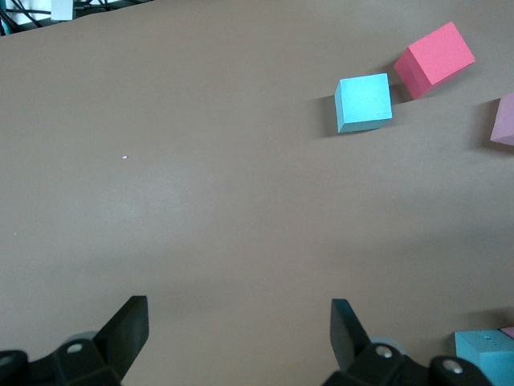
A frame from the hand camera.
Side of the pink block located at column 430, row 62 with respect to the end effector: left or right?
right

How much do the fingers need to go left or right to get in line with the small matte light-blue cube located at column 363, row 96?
145 mm to the right

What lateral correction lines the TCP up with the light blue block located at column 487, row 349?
301 mm to the right

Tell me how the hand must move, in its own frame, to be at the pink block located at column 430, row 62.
229 mm to the right, then 212 mm up, then 250 mm forward

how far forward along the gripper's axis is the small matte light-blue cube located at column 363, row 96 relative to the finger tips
255 mm

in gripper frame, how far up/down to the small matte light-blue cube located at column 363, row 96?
170 mm up

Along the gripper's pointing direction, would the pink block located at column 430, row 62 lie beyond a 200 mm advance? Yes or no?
yes

